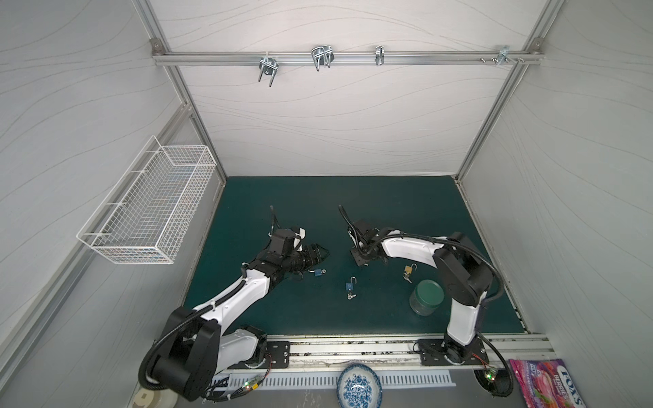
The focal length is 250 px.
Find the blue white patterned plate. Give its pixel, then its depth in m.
(358, 385), 0.695 m
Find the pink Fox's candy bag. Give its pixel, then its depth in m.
(543, 383), 0.692 m
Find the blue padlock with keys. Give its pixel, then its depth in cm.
(349, 286), 88.3 cm
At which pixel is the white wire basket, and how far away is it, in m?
(145, 217), 0.694 m
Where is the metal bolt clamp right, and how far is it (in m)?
(504, 52), 0.783 m
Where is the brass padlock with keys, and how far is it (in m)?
(408, 269), 0.926 m
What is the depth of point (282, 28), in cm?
77.9
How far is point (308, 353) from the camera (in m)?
0.76
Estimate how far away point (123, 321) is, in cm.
66.3
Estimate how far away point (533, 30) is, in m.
0.79
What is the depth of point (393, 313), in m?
0.84
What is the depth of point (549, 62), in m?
0.79
